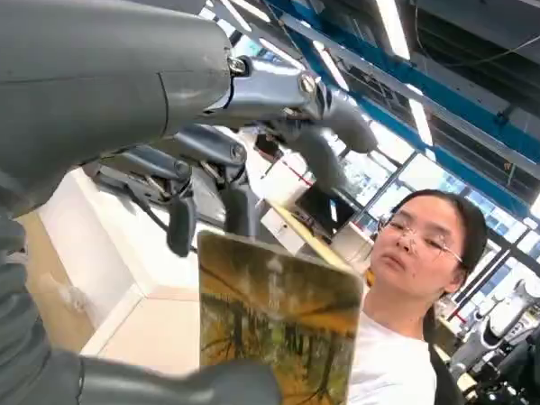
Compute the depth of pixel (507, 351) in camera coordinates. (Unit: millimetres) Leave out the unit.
1602
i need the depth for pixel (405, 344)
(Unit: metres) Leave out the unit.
0.680
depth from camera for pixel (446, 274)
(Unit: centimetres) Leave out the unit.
66.6
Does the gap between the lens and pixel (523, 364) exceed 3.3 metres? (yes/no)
No
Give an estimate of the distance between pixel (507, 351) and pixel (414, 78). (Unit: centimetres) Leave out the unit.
322.9
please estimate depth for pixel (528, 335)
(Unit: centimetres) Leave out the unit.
157.3
